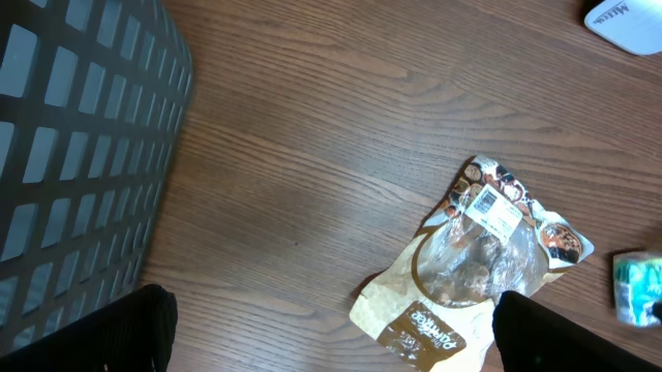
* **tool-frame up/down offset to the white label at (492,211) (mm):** 103 down
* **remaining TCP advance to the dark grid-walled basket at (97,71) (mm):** 118
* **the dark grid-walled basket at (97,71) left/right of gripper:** left
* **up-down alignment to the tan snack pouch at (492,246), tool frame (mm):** 134 down
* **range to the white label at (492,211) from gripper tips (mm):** 303
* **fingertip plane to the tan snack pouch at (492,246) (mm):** 212
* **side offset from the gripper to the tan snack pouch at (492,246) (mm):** 166 to the right
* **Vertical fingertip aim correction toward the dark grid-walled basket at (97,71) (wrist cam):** up
